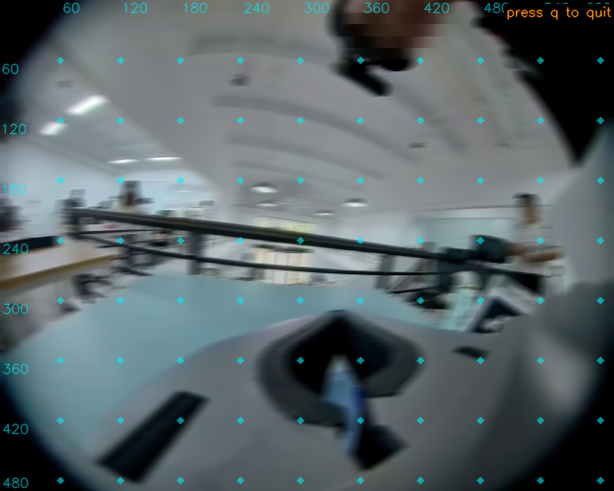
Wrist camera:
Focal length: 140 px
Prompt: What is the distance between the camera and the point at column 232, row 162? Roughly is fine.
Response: Depth: 4.9 metres.

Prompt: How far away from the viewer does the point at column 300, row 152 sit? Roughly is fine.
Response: The camera is 4.2 metres from the point at column 300, row 152.

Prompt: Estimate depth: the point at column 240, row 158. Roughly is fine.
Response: Depth: 4.8 metres.

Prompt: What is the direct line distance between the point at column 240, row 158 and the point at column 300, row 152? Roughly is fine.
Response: I'd say 2.4 metres.

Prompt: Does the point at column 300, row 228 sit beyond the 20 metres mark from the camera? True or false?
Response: False

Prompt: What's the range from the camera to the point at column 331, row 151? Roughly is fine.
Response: It's about 4.2 metres away.

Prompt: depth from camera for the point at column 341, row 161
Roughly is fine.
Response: 4.5 metres from the camera.

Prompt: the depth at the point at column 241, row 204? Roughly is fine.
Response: The point at column 241, row 204 sits about 6.8 metres away.

